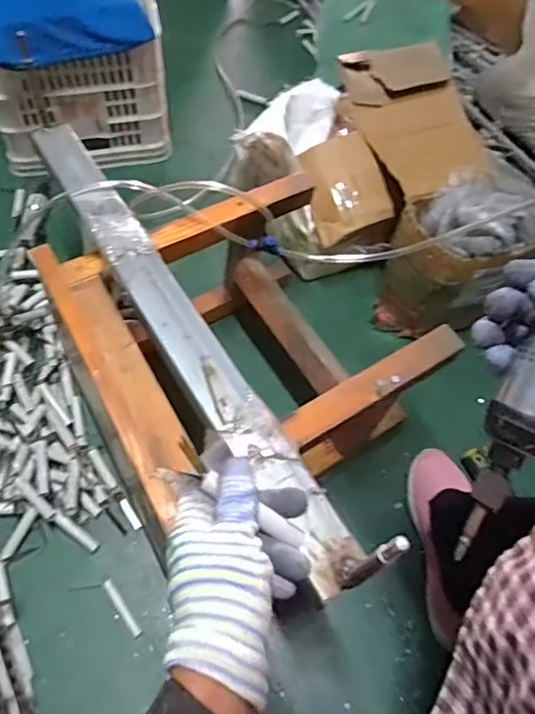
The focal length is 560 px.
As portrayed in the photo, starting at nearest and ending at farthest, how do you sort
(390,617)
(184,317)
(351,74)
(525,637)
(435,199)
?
1. (525,637)
2. (184,317)
3. (390,617)
4. (435,199)
5. (351,74)

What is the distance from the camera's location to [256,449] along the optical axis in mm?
554

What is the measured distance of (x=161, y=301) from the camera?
0.63 m

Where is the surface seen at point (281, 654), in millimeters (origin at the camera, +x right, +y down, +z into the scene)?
(14, 370, 758)

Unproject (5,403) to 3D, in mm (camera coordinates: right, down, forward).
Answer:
(-411, 72, 855)

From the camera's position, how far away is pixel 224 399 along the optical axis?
57.9 centimetres

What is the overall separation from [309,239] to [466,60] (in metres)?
0.76

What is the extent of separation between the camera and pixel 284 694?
74.0cm

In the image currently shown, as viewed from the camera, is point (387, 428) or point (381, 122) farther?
point (381, 122)

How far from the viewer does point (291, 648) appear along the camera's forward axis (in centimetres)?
76.0

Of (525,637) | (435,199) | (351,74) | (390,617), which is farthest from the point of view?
(351,74)

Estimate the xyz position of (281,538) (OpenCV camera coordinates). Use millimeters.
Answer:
(7, 117, 385)

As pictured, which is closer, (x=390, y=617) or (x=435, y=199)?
(x=390, y=617)

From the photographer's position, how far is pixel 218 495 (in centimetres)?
38.3

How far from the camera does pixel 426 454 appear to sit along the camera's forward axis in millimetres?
861

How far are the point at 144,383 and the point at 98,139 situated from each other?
71.3 cm

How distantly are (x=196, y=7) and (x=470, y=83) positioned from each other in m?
0.83

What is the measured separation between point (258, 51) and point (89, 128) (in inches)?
26.37

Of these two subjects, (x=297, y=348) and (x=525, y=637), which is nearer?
(x=525, y=637)

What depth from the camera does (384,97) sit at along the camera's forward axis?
946mm

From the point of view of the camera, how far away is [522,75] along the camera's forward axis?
1159 millimetres

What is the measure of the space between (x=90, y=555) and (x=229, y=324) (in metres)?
0.41

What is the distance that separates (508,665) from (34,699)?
54.7 centimetres
